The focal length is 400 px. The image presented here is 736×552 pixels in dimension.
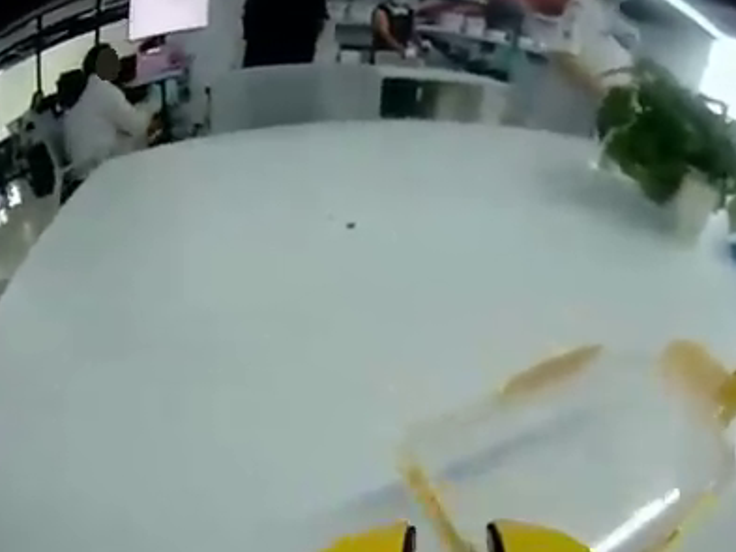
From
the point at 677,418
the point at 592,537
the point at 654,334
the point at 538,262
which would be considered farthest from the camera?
the point at 538,262

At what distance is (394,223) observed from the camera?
0.47 metres

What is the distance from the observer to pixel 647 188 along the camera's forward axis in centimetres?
55.7

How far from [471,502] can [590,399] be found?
0.421 feet

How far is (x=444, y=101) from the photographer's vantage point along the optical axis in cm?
324.7

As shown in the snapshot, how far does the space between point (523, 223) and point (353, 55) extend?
4.47 meters

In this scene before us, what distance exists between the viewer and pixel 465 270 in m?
0.39

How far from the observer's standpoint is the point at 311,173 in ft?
2.03

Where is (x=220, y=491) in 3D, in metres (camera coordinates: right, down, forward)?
(-0.092, 0.118, 0.195)

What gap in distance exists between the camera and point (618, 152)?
617 millimetres

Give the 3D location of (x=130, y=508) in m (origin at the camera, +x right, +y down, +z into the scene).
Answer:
(-0.155, 0.127, 0.179)

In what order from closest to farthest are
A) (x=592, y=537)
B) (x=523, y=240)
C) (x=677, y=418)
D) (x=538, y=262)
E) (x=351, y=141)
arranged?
(x=592, y=537) → (x=677, y=418) → (x=538, y=262) → (x=523, y=240) → (x=351, y=141)

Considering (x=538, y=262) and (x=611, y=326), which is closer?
(x=611, y=326)

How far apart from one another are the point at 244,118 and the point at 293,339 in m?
0.79

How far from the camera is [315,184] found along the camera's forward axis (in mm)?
574

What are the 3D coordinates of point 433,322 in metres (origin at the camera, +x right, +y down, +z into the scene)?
(0.053, 0.038, 0.320)

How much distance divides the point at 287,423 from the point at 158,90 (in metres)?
3.01

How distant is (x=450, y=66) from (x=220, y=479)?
519.4 cm

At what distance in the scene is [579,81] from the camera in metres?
1.21

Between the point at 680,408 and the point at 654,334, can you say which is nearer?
the point at 680,408

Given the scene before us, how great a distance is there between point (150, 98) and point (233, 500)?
3051mm

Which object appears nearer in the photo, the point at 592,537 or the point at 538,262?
the point at 592,537

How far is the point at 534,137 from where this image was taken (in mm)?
1030
